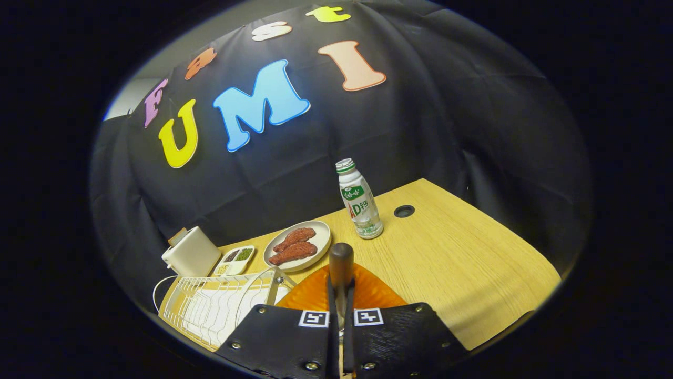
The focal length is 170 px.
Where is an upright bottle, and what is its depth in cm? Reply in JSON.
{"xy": [360, 200], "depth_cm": 32.4}
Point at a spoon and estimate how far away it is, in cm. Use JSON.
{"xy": [341, 260], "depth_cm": 9.2}
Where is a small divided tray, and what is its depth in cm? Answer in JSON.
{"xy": [235, 260], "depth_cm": 43.4}
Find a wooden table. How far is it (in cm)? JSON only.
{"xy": [462, 263], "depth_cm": 20.2}
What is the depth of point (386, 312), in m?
0.065
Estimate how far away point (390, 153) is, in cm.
55.6
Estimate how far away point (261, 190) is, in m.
0.574
